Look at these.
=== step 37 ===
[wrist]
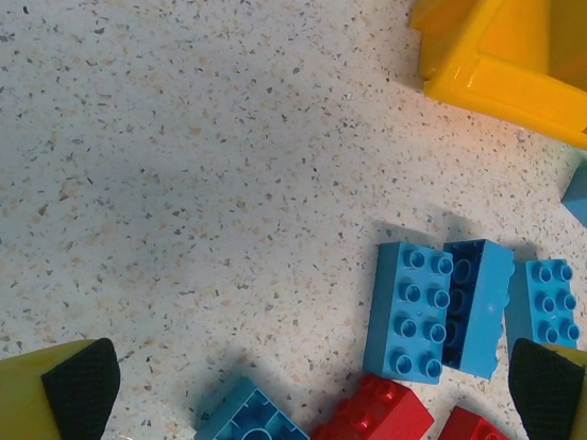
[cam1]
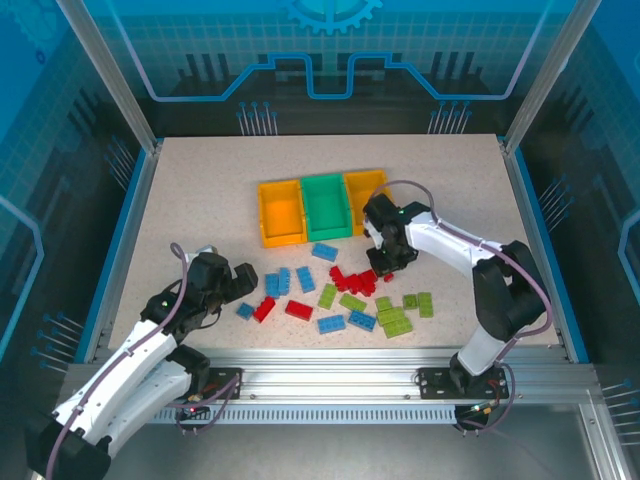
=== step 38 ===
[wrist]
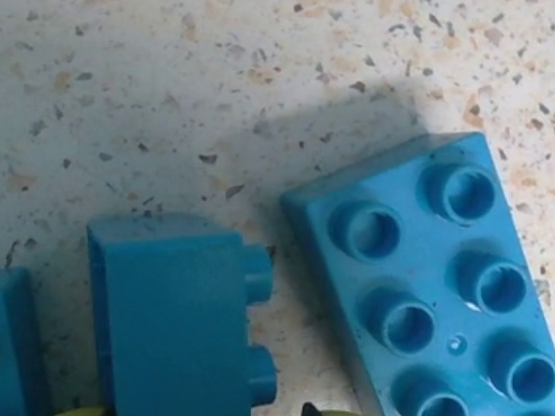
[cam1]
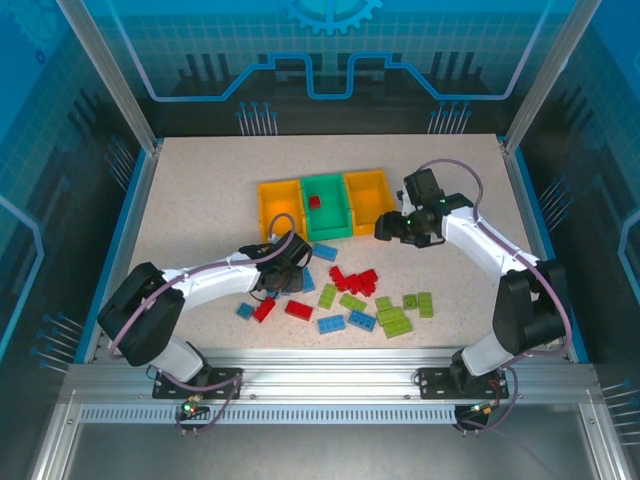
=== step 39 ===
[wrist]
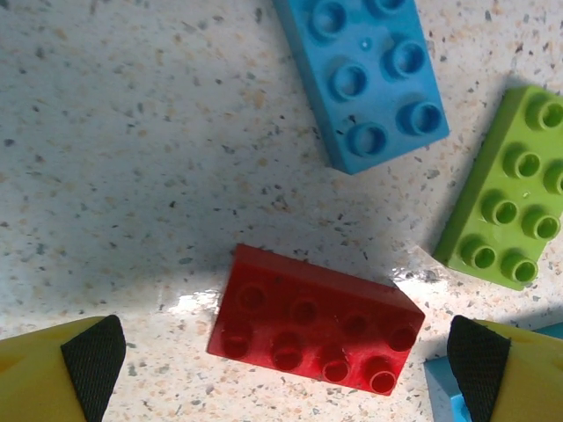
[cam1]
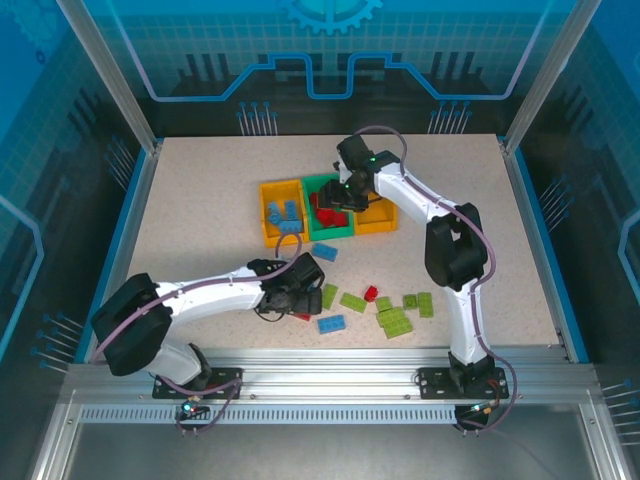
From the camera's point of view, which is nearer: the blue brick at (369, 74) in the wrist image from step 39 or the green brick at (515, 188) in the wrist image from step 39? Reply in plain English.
Should be the blue brick.
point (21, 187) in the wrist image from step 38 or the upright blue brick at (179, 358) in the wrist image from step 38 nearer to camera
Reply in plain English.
Pretty sure it's the upright blue brick at (179, 358) in the wrist image from step 38.
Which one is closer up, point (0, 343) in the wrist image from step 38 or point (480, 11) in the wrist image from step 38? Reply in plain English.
Going with point (0, 343) in the wrist image from step 38.
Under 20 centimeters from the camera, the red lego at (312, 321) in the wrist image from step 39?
yes
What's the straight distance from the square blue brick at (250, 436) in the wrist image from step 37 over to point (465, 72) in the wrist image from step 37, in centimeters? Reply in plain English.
Straight line: 18.9 centimeters.
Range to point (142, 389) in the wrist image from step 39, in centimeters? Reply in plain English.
It's 12.7 centimeters away.
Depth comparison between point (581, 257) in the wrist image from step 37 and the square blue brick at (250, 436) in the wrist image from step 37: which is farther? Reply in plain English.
Point (581, 257) in the wrist image from step 37, it's more distant.
